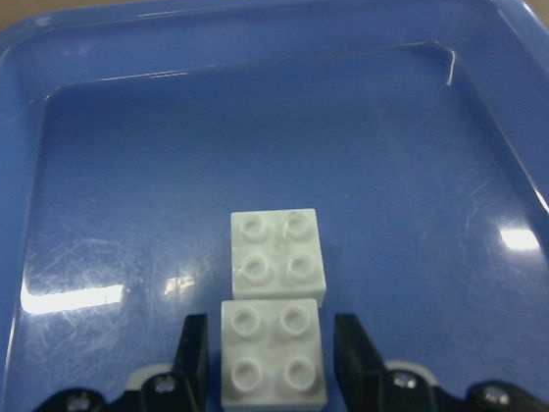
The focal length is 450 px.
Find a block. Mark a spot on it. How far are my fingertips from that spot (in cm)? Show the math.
Where the fingertips would meet: at (271, 344), depth ≈ 16.0 cm
Block: at (273, 368), depth ≈ 14.2 cm
Ahead = object depth - fingertip depth = 14.2 - 16.0 = -1.8 cm
Right of the fingertips ≈ -0.1 cm
Down from the fingertips ≈ 0.1 cm
Straight-line distance = √(ahead² + right² + down²) = √((-1.8)² + (-0.1)² + 0.1²) = 1.8 cm
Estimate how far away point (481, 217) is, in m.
0.189
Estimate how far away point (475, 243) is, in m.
0.182
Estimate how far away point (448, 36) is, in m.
0.242
